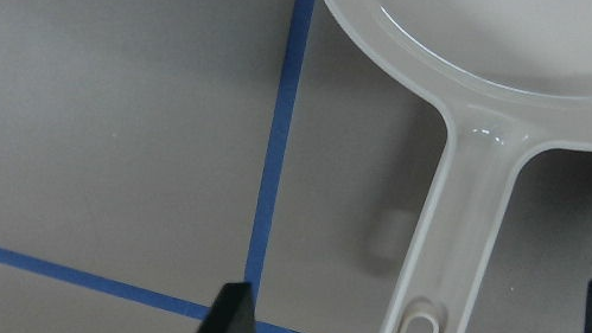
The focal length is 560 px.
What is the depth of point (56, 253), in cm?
32.3
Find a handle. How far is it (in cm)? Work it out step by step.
Pixel: (484, 155)
Endpoints: (403, 265), (477, 288)
Size in the image = √((477 - 403)² + (288 - 265)²) = 77 px
Actual size ≈ 3.0 cm
Depth = focal length · actual size / size in the image = 560 · 3.0 / 77 = 21.8 cm
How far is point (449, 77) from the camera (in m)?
0.269
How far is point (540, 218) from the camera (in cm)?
29.0
